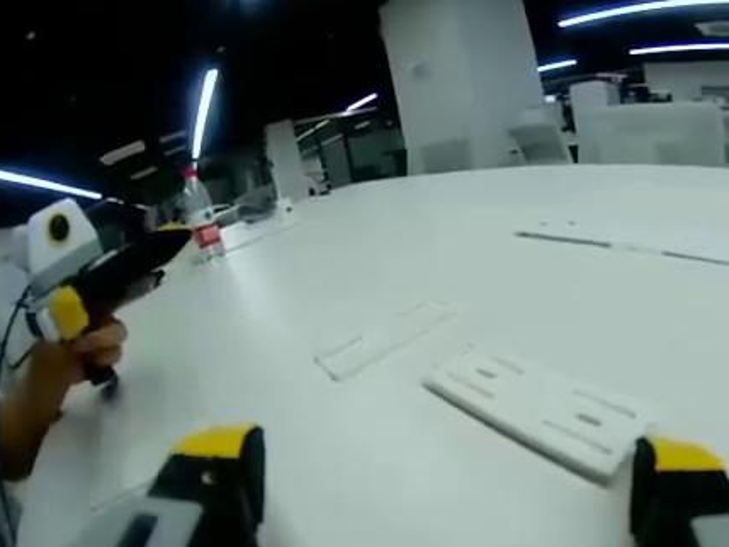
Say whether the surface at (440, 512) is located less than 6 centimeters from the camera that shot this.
No
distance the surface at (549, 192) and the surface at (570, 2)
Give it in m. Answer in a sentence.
In the real scene, the surface at (549, 192) and the surface at (570, 2) are separated by 4.579 meters, point to point.
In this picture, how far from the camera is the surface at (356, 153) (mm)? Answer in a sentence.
Along the camera's viewing axis, the surface at (356, 153) is 5430 millimeters out.
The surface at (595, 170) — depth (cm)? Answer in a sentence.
In this image, the depth of the surface at (595, 170) is roughly 71.3 centimeters.
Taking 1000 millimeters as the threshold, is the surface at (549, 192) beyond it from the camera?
No
